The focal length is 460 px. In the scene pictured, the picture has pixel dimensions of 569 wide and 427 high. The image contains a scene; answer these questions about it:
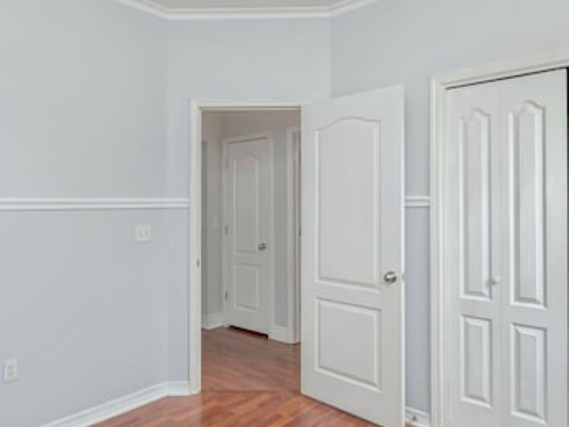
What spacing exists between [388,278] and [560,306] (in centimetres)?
85

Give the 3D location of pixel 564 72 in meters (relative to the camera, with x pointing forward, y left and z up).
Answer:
(2.35, -1.37, 0.69)

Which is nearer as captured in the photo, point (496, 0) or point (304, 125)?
point (496, 0)

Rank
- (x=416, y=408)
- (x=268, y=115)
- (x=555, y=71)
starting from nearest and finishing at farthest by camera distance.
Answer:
(x=555, y=71), (x=416, y=408), (x=268, y=115)

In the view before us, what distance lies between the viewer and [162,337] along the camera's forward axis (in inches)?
125

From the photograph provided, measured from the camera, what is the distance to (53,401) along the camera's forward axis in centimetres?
255

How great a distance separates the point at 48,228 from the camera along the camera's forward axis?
253cm

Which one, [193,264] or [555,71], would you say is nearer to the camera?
[555,71]

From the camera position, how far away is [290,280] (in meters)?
4.55

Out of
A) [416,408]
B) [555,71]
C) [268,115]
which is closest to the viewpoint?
[555,71]

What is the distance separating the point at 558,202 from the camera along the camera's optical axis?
2.37m

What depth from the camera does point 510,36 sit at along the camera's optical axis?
250 cm

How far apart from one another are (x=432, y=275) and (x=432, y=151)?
2.39ft

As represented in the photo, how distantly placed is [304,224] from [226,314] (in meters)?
2.35

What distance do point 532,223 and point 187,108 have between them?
7.38 ft

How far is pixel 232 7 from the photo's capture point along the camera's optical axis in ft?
10.2

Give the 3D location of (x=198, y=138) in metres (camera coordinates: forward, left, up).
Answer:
(3.19, 0.62, 0.53)

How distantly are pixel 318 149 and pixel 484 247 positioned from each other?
1.20m

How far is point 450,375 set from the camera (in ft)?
8.90

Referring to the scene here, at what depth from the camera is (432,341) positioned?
9.00 ft

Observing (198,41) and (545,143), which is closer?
(545,143)

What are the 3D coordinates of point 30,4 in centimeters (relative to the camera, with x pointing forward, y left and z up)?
(247, 143, 117)

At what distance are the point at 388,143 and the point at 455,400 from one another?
154 centimetres
